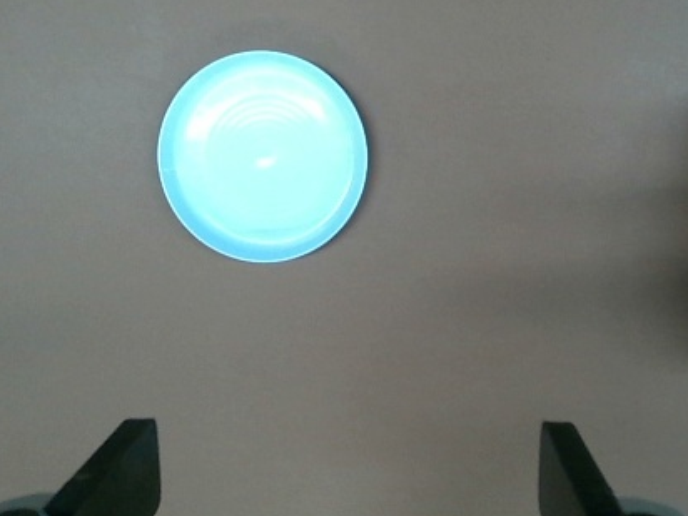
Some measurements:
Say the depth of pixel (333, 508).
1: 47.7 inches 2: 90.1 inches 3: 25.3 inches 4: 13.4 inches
3
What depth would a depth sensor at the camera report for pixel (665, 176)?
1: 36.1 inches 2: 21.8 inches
2
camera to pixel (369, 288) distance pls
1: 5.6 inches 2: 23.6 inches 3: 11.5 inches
2
